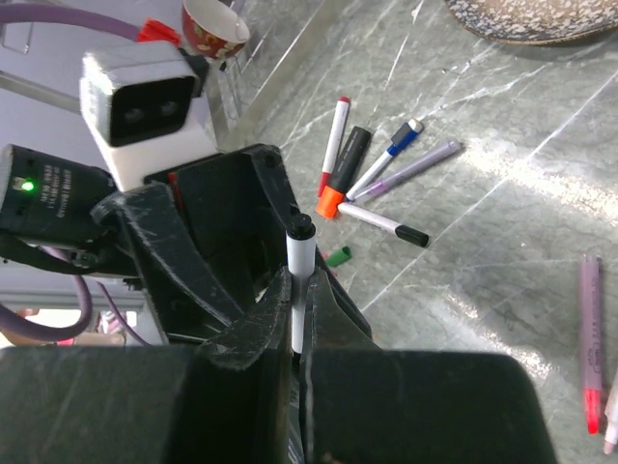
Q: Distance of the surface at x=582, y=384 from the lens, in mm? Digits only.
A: 232
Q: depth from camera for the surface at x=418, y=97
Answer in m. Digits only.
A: 0.372
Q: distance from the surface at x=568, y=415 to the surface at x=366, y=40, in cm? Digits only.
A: 41.3
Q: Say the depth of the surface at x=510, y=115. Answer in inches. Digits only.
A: 11.7
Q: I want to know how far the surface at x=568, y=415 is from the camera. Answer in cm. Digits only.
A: 23.5
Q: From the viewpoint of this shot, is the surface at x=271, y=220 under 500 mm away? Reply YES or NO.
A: YES
